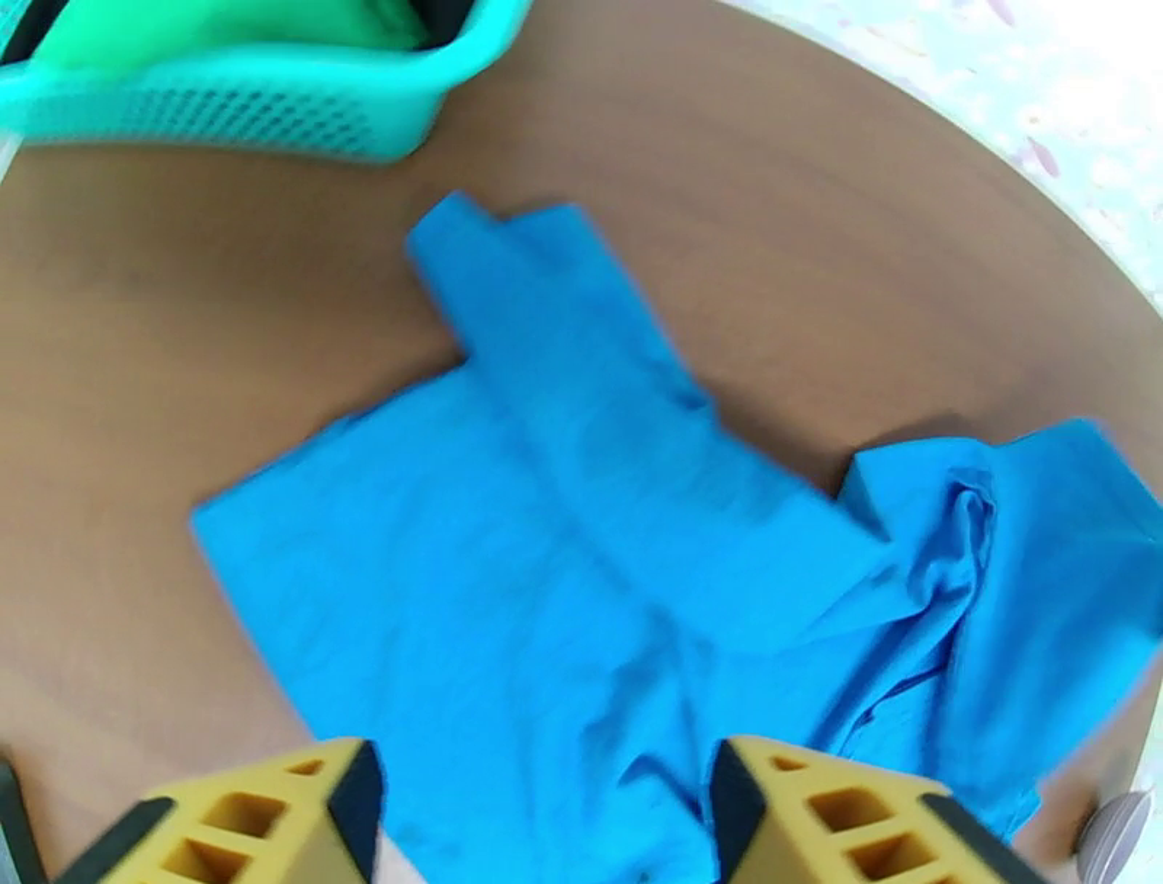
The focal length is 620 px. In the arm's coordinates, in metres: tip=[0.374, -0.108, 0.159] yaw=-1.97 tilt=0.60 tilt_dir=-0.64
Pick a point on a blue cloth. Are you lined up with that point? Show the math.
Blue cloth: at (522, 575)
Spot straight below the gripper: (496, 617)
Error right in the picture ≈ 0.010 m
Error up in the picture ≈ 0.017 m
Picture right, in the arm's axes = (cos(yaw), sin(yaw)) = (cos(-1.97), sin(-1.97)) = (-0.389, -0.921)
Picture up, in the arm's axes = (-sin(yaw), cos(yaw)) = (0.921, -0.389)
Move = error right × picture right + error up × picture up = 0.010 × (-0.389, -0.921) + 0.017 × (0.921, -0.389) = (0.012, -0.016) m
Target = tip + move = (0.374, -0.108) + (0.012, -0.016) = (0.386, -0.124) m
Length of the move = √(0.012² + (-0.016)²) = 0.02000 m
Lined up (within 0.02 m)? 0.02000 ≥ 0.02, so no
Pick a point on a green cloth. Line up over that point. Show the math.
Green cloth: at (122, 41)
Spot straight below the gripper: (496, 617)
Error right in the picture ≈ -0.137 m
Error up in the picture ≈ 0.182 m
Picture right, in the arm's axes = (cos(yaw), sin(yaw)) = (cos(-1.97), sin(-1.97)) = (-0.389, -0.921)
Picture up, in the arm's axes = (-sin(yaw), cos(yaw)) = (0.921, -0.389)
Move = error right × picture right + error up × picture up = -0.137 × (-0.389, -0.921) + 0.182 × (0.921, -0.389) = (0.221, 0.055) m
Target = tip + move = (0.374, -0.108) + (0.221, 0.055) = (0.595, -0.053) m
Length of the move = √(0.221² + 0.055²) = 0.228 m
Already lined up (within 0.02 m)? 0.228 ≥ 0.02, so no
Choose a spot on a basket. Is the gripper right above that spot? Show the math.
Basket: at (336, 102)
Spot straight below the gripper: (496, 617)
Error right in the picture ≈ -0.065 m
Error up in the picture ≈ 0.174 m
Picture right, in the arm's axes = (cos(yaw), sin(yaw)) = (cos(-1.97), sin(-1.97)) = (-0.389, -0.921)
Picture up, in the arm's axes = (-sin(yaw), cos(yaw)) = (0.921, -0.389)
Move = error right × picture right + error up × picture up = -0.065 × (-0.389, -0.921) + 0.174 × (0.921, -0.389) = (0.186, -0.008) m
Target = tip + move = (0.374, -0.108) + (0.186, -0.008) = (0.560, -0.116) m
Length of the move = √(0.186² + (-0.008)²) = 0.186 m
Lined up (within 0.02 m)? 0.186 ≥ 0.02, so no
